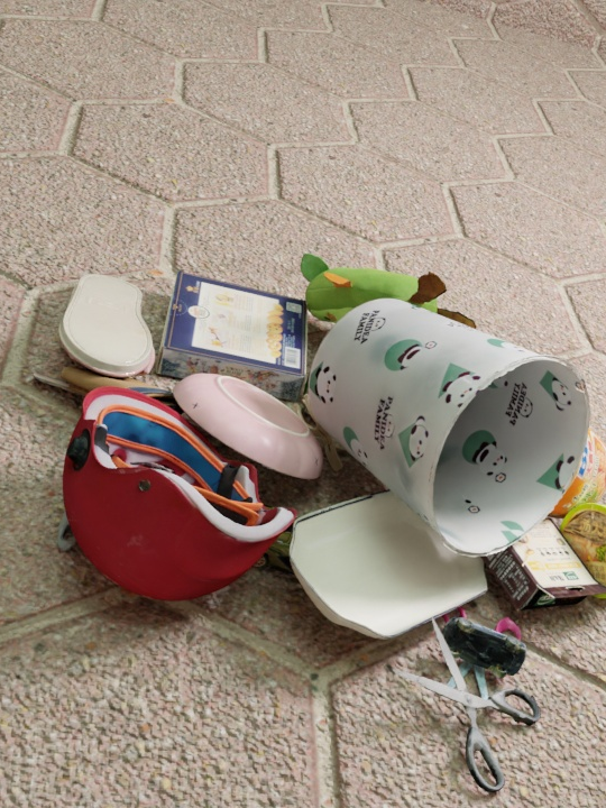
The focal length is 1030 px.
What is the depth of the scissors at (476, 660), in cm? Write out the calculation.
Edge pixels: (401, 669), (491, 793)
Real size across the view ≈ 15.0 cm
Apparent size = √((491 - 401)² + (793 - 669)²) = 153 px
Distance = focal length · real size / apparent size = 1030 · 15.0 / 153 = 101.0 cm
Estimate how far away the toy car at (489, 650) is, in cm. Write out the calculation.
Edge pixels: (442, 631), (524, 661)
Real size across the view ≈ 9.0 cm
Apparent size = √((524 - 442)² + (661 - 631)²) = 87 px
Distance = focal length · real size / apparent size = 1030 · 9.0 / 87 = 106.6 cm
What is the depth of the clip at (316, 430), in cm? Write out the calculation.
Edge pixels: (299, 401), (341, 469)
Real size across the view ≈ 9.7 cm
Apparent size = √((341 - 299)² + (469 - 401)²) = 80 px
Distance = focal length · real size / apparent size = 1030 · 9.7 / 80 = 124.9 cm
